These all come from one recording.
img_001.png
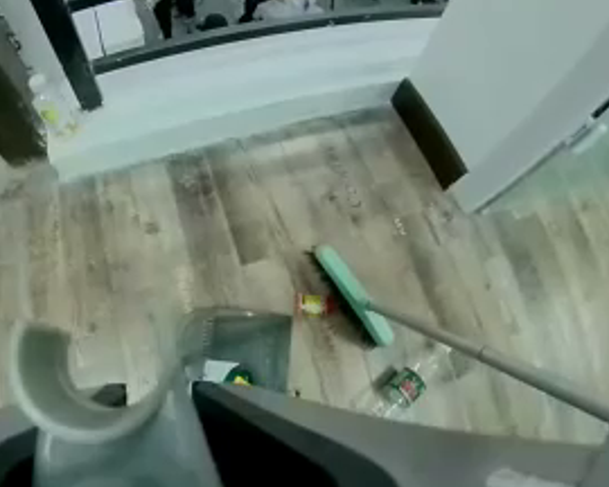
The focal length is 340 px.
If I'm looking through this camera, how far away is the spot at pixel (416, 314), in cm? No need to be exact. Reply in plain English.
Maybe 89 centimetres.
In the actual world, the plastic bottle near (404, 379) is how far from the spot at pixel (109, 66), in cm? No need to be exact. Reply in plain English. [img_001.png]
98 centimetres or so.
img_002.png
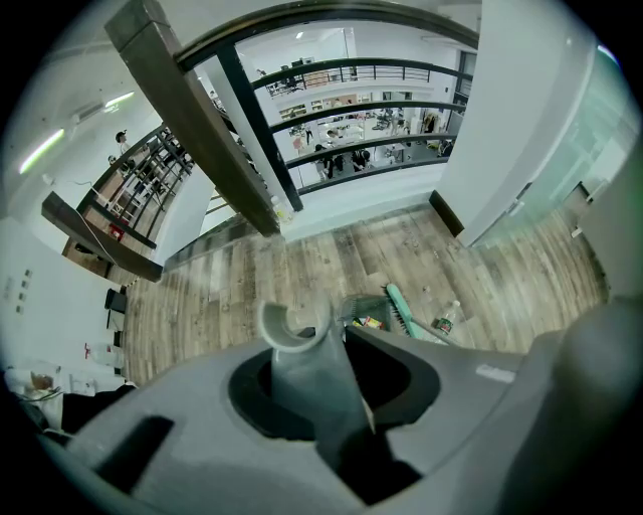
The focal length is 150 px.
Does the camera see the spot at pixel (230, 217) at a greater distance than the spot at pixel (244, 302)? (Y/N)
Y
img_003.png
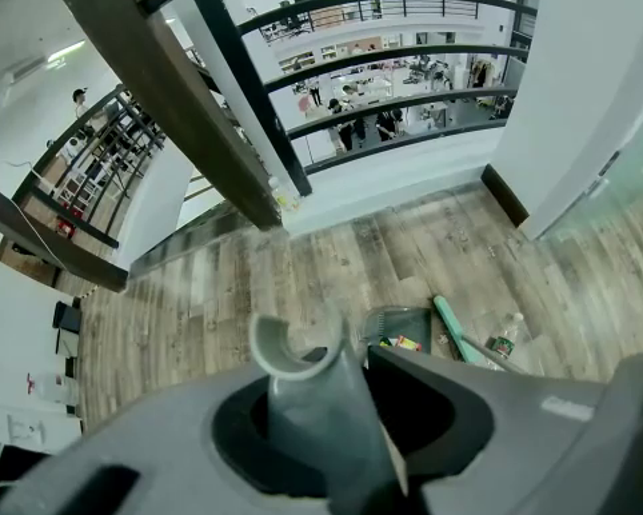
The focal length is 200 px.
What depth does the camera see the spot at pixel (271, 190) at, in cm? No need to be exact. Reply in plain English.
Close to 83 centimetres.
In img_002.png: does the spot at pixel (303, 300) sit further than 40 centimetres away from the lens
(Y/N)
Y
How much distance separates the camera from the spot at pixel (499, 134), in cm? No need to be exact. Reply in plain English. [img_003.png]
Depth: 79 centimetres.
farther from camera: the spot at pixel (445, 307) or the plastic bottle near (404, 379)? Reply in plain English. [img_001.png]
The spot at pixel (445, 307) is further.
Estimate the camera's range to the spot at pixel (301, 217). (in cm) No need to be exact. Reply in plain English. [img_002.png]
I'd say 92 centimetres.
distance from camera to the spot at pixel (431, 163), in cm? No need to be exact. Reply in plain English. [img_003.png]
83 centimetres or so.
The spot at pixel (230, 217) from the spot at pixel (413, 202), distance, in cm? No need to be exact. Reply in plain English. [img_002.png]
Somewhere around 242 centimetres.
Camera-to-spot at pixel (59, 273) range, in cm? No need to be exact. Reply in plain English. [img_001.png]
67 centimetres from the camera.
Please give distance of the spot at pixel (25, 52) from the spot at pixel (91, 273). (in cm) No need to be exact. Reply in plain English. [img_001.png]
It comes to 63 centimetres.
